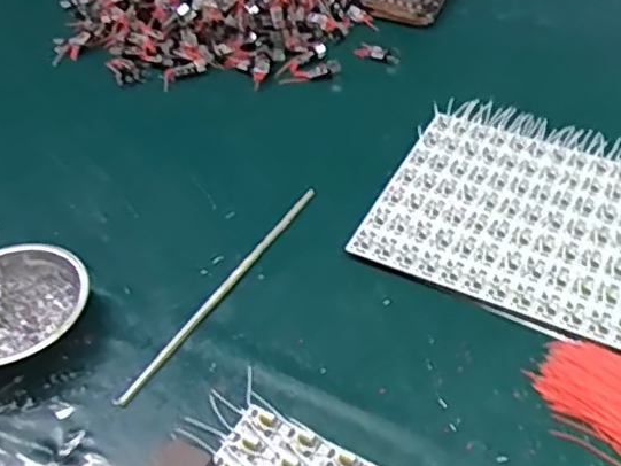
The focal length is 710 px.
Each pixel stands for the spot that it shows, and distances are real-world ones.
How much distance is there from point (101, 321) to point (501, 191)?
1.364ft

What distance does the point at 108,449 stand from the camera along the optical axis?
0.578 metres

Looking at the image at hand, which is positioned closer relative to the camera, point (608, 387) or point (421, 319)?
point (608, 387)

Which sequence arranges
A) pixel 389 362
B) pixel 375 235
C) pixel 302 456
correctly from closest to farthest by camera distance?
pixel 302 456
pixel 389 362
pixel 375 235

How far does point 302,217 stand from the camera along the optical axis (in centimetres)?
73.7

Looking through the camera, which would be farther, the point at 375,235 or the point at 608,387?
the point at 375,235

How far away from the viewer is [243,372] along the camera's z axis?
0.623 meters

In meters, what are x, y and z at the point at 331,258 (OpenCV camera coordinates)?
(0.021, 0.024, 0.697)

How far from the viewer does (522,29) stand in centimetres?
99.0

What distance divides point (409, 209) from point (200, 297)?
0.223 meters

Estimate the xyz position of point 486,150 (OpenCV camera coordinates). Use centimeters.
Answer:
(19.8, -9.2, 77.9)

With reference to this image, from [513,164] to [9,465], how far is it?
54.8cm

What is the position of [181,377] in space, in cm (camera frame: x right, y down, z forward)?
(-10.7, 12.1, 62.4)

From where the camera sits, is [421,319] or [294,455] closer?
[294,455]

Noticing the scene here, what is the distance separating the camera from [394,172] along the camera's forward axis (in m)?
0.767

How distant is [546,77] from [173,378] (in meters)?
0.640

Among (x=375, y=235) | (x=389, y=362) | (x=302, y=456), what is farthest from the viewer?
(x=375, y=235)

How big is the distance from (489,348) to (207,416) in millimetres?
242

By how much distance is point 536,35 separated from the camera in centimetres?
98.8

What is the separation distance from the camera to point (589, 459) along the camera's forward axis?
53.7cm

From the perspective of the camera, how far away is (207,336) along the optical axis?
0.652 m

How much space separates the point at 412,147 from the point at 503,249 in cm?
18.1

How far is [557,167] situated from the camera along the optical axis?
0.753 metres
